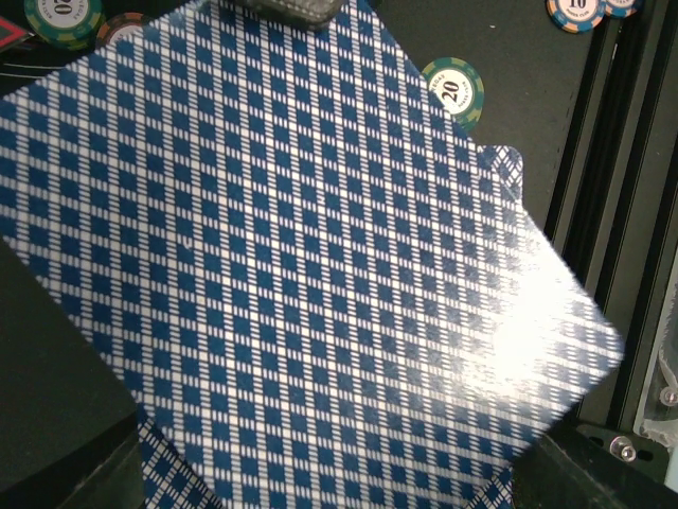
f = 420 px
Input: For this image, is the camera closer to the green chip @ [453, 87] or not, when compared with pixel [219, 352]? Return a boolean.
Output: false
Input: how far between pixel [58, 433] and the green chip @ [453, 87]
Output: about 297 mm
Input: Pick the farther one: pixel [242, 35] or pixel [58, 433].
Output: pixel [58, 433]
Input: Camera distance of pixel [515, 38]?
Output: about 268 mm
Input: Say the depth of pixel [442, 206].
Output: about 65 mm
